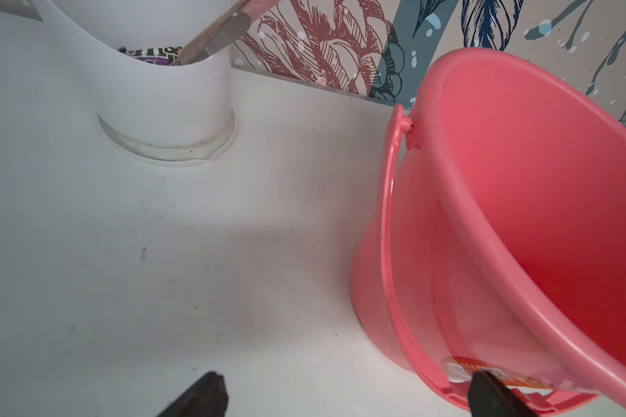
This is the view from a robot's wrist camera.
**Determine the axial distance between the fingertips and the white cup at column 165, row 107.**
6 in.

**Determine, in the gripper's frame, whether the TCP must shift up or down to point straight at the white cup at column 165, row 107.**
Up.

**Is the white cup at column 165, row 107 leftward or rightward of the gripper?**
Left.

